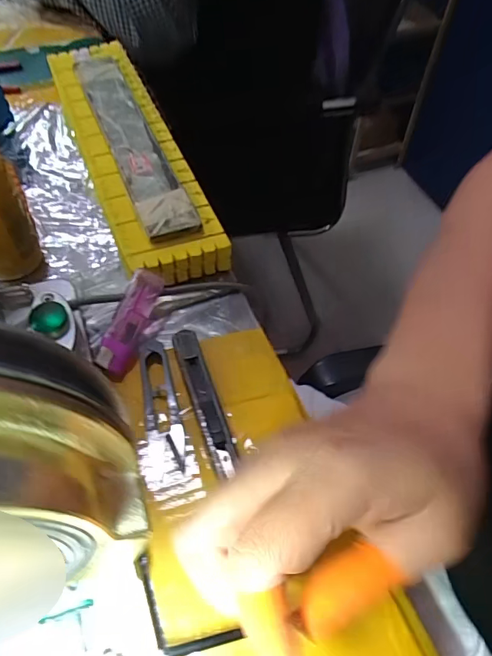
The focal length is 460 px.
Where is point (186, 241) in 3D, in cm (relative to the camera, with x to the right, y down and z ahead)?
(-4.8, -6.0, 38.3)

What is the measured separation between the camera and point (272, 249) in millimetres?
1304

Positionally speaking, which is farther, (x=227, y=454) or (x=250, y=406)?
(x=250, y=406)

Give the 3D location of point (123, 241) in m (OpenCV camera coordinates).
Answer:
(-0.098, -0.060, 0.384)

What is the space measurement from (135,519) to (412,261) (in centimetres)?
180.9

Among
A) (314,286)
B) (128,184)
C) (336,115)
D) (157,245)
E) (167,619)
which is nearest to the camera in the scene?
(167,619)

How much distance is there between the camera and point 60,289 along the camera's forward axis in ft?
1.161

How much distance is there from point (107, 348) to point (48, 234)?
0.158 metres

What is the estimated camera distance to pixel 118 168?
0.438m

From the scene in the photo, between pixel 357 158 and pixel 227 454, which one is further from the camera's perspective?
pixel 357 158

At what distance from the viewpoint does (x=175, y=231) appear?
381 millimetres

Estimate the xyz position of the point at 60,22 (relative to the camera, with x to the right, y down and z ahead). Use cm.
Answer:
(-23.0, -35.5, 66.3)

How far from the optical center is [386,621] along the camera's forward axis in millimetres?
213

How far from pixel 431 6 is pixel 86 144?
1236 mm

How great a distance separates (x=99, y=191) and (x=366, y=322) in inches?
42.64

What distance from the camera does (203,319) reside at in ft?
1.178

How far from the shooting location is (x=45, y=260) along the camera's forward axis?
0.403 meters

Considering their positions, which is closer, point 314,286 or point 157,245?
point 157,245

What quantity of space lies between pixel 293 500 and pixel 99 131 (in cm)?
43.1

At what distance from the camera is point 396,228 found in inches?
69.82

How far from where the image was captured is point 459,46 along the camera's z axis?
1487mm

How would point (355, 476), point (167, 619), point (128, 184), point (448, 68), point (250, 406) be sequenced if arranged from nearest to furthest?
point (355, 476), point (167, 619), point (250, 406), point (128, 184), point (448, 68)

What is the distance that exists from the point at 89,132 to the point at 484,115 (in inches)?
57.40
